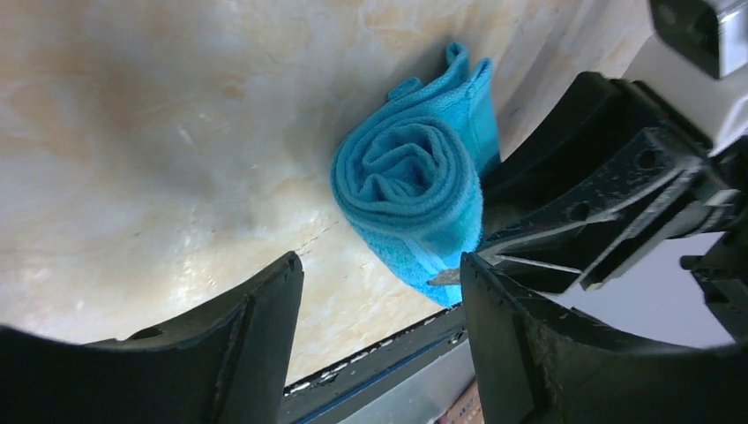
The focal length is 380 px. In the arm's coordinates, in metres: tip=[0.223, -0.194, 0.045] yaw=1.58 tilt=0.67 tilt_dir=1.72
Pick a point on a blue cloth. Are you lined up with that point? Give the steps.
Blue cloth: pixel (411, 161)
Spot straight below the gripper: (323, 203)
Gap right in the picture: about 0.027 m
Gap up in the picture: about 0.027 m
Picture right, in the arm's axes = (cos(yaw), sin(yaw)) = (cos(1.58), sin(1.58)) = (-0.009, 1.000)
Picture up, in the arm's axes = (-sin(yaw), cos(yaw)) = (-1.000, -0.009)
Move = gap right * picture right + gap up * picture up = 0.027 * (-0.009, 1.000) + 0.027 * (-1.000, -0.009) = (-0.027, 0.027) m
Target = tip + move = (0.223, -0.194) + (-0.027, 0.027) = (0.196, -0.167) m
Distance to move = sqrt((-0.027)^2 + 0.027^2) = 0.038 m
Lined up (within 0.02 m)? 0.038 >= 0.02, so no
